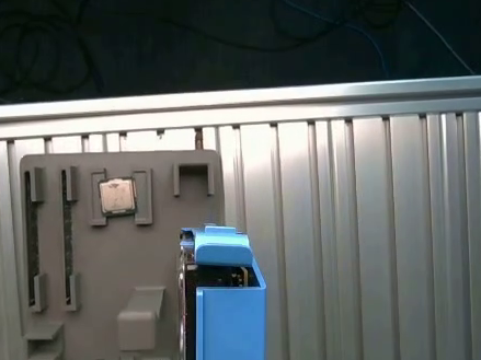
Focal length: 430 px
**Planning a pinch grasp on the CPU: how wide is it (inches)? Answer in a sentence.**
The width across the CPU works out to 1.4 inches.

**Work out how far the grey fixture tray at (158, 182) is from the CPU at (115, 197). (Unit: inches) Answer in a sentence.**
As the crow flies, the grey fixture tray to the CPU is 1.8 inches.

